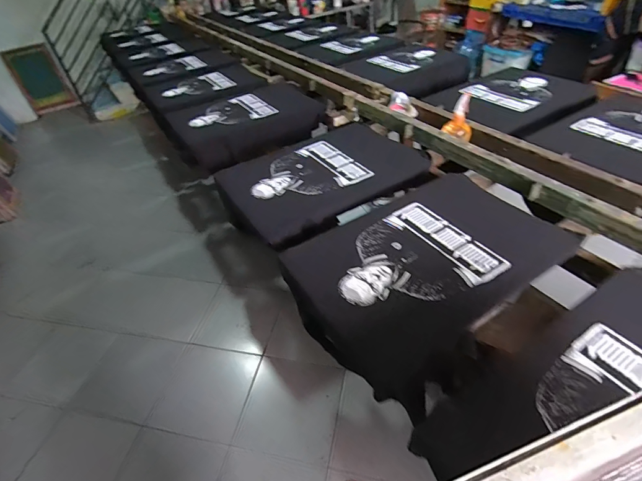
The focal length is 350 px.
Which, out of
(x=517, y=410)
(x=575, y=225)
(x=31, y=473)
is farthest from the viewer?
(x=31, y=473)

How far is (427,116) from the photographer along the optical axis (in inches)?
57.54

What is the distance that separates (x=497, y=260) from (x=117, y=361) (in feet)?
5.839

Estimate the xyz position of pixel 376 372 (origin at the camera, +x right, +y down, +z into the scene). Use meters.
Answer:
(0.110, 0.263, 0.703)

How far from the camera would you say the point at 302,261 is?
86.1 centimetres

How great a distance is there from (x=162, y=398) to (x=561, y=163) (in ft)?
5.795

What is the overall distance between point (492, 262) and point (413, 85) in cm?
133.1

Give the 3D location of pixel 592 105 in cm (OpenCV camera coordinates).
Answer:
(102.5, -51.2, 133.8)

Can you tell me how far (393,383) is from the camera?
678mm

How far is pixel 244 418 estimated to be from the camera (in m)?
1.516

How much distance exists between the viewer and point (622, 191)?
90.4cm

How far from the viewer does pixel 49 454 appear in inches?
54.09

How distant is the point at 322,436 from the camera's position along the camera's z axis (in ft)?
4.608

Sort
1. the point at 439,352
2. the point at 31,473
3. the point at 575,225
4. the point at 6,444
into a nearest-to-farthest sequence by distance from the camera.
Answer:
1. the point at 439,352
2. the point at 575,225
3. the point at 31,473
4. the point at 6,444

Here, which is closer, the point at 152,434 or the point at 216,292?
the point at 152,434

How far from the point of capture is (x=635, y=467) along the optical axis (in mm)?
366

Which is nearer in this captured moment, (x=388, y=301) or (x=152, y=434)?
(x=388, y=301)

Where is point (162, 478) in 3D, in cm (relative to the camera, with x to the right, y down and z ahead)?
(-60.0, 89.7, 133.5)

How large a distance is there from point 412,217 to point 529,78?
1.101 metres

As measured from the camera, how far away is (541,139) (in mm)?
1194

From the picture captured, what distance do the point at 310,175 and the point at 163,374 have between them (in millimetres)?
1220

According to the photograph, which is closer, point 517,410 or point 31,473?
point 517,410

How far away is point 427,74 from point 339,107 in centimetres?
58.0
